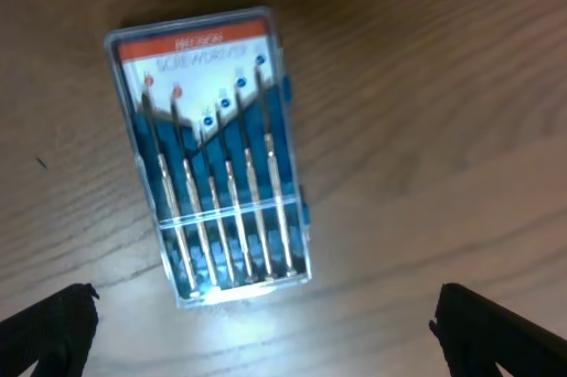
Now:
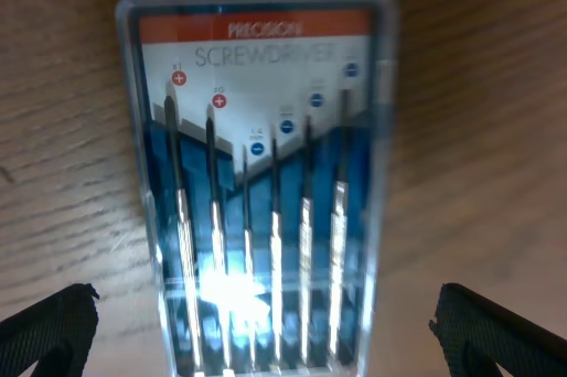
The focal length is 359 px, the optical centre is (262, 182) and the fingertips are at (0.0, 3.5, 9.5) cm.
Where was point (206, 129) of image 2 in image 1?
[171, 112]
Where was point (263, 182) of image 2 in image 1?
[214, 142]
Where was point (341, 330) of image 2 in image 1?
[291, 246]
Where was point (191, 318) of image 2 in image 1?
[182, 250]
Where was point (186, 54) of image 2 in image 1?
[151, 65]
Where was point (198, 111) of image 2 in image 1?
[164, 101]
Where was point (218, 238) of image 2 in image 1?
[191, 184]
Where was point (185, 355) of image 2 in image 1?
[183, 281]
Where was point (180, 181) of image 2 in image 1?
[159, 149]
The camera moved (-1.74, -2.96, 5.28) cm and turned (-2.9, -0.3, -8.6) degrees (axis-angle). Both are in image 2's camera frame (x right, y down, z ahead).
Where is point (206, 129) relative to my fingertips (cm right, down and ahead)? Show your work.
In image 1: (171, 112)
Lens distortion: small
With the camera's turn undone = (171, 112) rotated by (2.9, 0.3, 8.6) degrees = (185, 80)
Shift in y = 80 - 129 = -49 px
Pixels from centre = 80 - 182 = -102 px
Depth = (focal length × move down - pixels from centre × move ahead) / shift = (359 × (-2.96) - (-102) × 5.28) / (-49) = (-1062.64 - (-538.56)) / (-49) = -524.08 / (-49) = 10.7 cm
Right of the camera = (x - centre x) × depth / focal length = (206 - 262) × 10.7 / 359 = -1.7 cm
Down from the camera = (y - centre y) × depth / focal length = (129 - 182) × 10.7 / 359 = -1.6 cm
From the fingertips = (right, down, depth) - fingertips = (-1.7, -1.6, 10.7) - (0.0, 3.5, 9.5) = (-1.7, -5.1, 1.2) cm
Between the fingers? no
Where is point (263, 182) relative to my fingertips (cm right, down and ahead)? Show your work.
In image 1: (214, 142)
Lens distortion: small
With the camera's turn undone = (214, 142) rotated by (2.9, 0.3, 8.6) degrees = (223, 117)
Shift in y = 117 - 182 = -65 px
Pixels from centre = 117 - 182 = -65 px
Depth = (focal length × move down - pixels from centre × move ahead) / shift = (359 × (-2.96) - (-65) × 5.28) / (-65) = (-1062.64 - (-343.2)) / (-65) = -719.44 / (-65) = 11.1 cm
Right of the camera = (x - centre x) × depth / focal length = (263 - 262) × 11.1 / 359 = 0.0 cm
Down from the camera = (y - centre y) × depth / focal length = (182 - 182) × 11.1 / 359 = 0.0 cm
From the fingertips = (right, down, depth) - fingertips = (0.0, 0.0, 11.1) - (0.0, 3.5, 9.5) = (0.0, -3.5, 1.6) cm
Between the fingers? no
